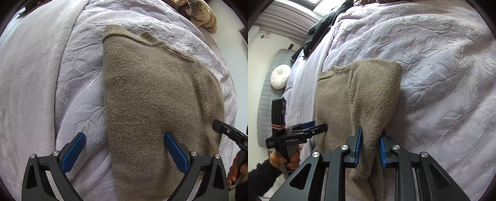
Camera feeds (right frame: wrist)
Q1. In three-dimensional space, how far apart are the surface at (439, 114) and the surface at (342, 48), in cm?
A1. 31.5 cm

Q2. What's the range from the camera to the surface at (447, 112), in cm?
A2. 9.9 cm

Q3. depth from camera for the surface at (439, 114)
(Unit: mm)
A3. 106 mm

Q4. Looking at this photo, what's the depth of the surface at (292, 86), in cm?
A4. 62.2 cm

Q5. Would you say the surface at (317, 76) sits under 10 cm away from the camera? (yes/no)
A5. No

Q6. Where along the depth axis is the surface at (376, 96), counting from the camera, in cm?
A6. 11.4 cm

